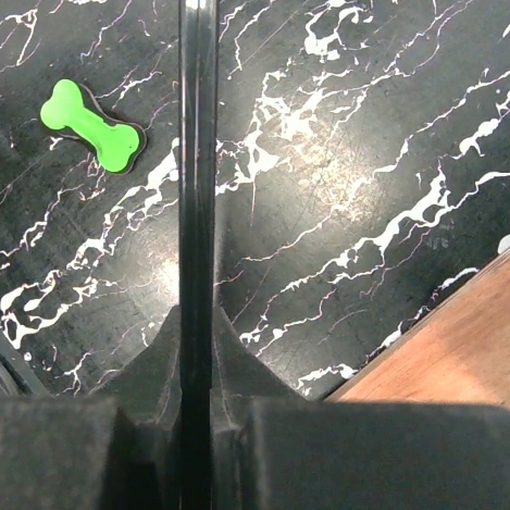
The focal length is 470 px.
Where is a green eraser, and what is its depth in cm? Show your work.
Position in the image: (73, 115)
Endpoints: (50, 96), (135, 157)
Size in pixels = sqrt((135 - 50)^2 + (157 - 96)^2) = 105 px
Physical size: about 7.3 cm
Depth = focal length * physical size / size in pixels = 470 * 7.3 / 105 = 32.7 cm
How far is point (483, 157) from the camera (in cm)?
30.4
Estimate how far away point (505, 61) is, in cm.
29.6
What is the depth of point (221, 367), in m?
0.09
